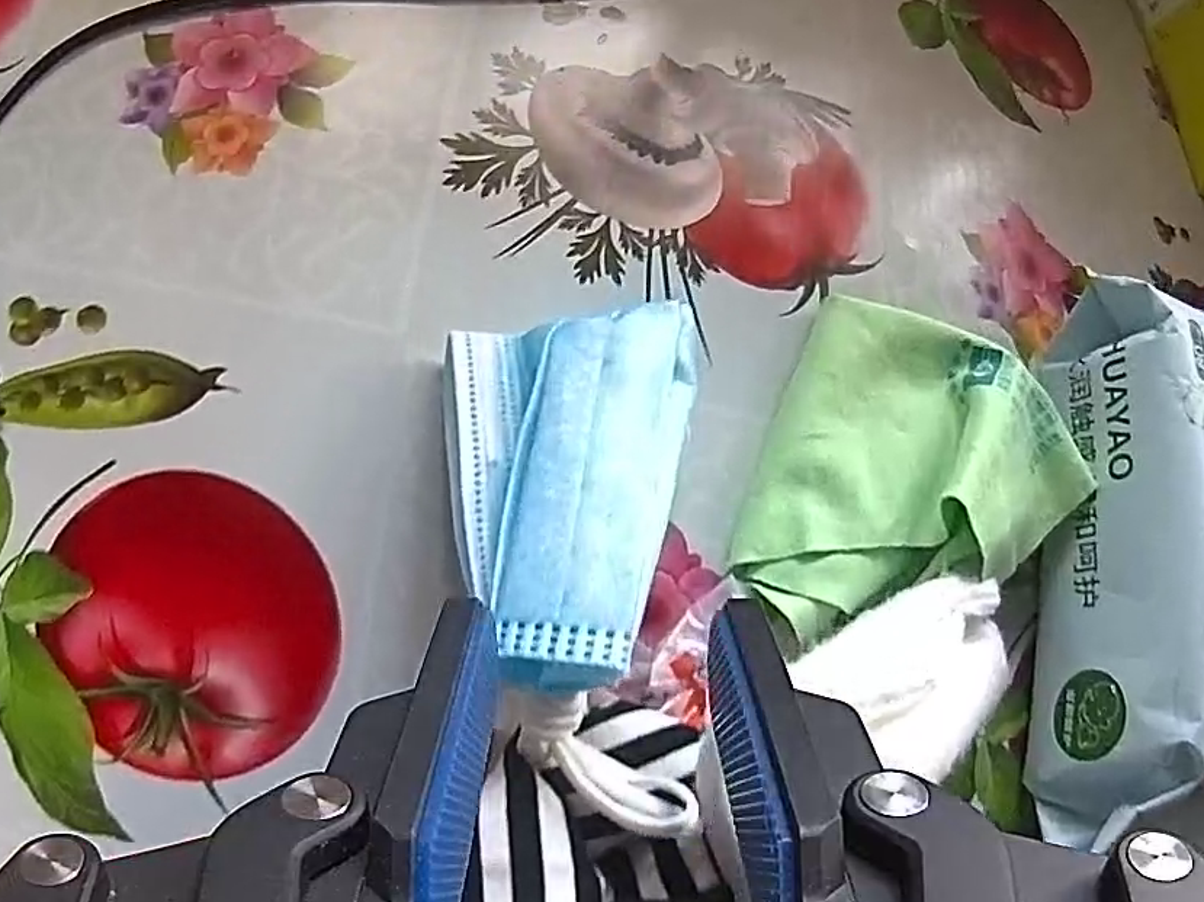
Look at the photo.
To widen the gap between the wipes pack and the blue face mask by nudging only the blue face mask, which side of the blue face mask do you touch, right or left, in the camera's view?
right
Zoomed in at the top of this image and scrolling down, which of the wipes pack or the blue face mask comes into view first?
the blue face mask
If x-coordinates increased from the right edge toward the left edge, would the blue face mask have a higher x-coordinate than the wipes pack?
yes
